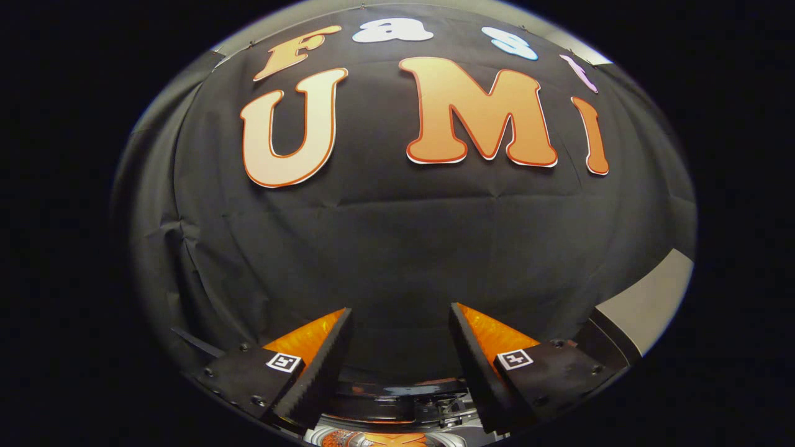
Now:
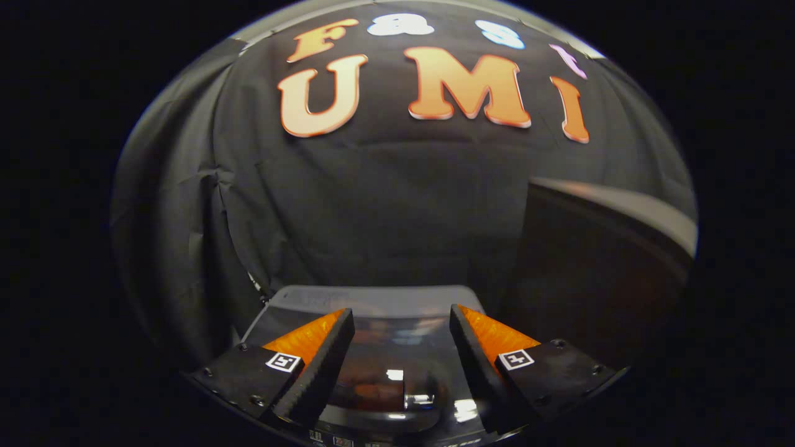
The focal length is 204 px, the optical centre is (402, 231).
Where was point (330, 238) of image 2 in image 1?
[315, 309]
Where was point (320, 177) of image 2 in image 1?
[295, 242]
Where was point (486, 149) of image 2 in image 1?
[505, 203]
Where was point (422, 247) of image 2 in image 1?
[425, 321]
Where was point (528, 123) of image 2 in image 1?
[555, 163]
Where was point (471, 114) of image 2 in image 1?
[489, 154]
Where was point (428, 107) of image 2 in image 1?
[432, 146]
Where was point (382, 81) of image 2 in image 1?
[368, 106]
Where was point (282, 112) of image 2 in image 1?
[244, 151]
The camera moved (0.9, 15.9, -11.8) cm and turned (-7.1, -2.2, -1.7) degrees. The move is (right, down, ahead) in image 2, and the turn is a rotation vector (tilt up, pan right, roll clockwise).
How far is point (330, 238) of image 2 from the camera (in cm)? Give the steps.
In image 1: (315, 309)
Lens distortion: too large to triangulate
Depth by eye ~ 66.4 cm
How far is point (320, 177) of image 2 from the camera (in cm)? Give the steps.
In image 1: (295, 242)
Lens distortion: too large to triangulate
Depth by eye ~ 58.3 cm
